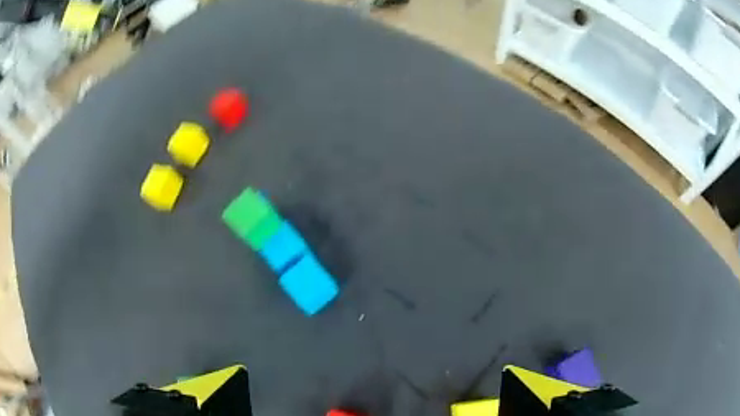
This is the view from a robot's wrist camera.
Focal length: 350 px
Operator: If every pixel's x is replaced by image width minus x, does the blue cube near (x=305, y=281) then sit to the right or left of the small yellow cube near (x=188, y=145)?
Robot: left
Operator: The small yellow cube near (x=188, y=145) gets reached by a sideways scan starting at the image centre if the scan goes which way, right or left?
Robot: left
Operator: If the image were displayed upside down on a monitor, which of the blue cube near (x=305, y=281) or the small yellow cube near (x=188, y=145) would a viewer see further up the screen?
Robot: the blue cube
